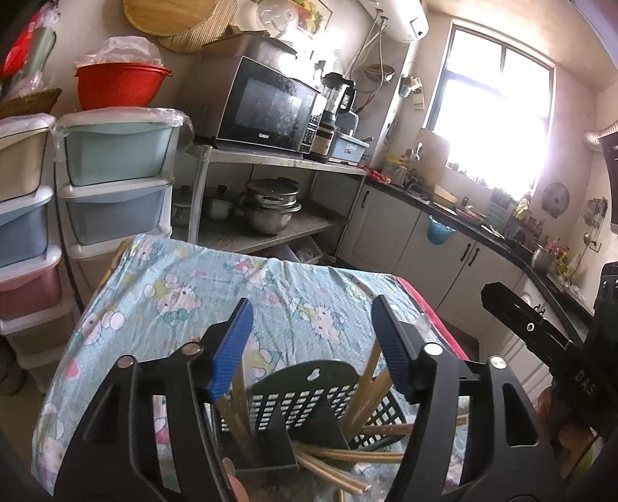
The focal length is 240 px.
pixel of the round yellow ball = No round yellow ball in this image.
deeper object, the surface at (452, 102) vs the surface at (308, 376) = The surface at (452, 102).
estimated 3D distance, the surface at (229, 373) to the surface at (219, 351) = 0.012 m.
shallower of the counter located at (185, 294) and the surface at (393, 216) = The counter located at (185, 294).
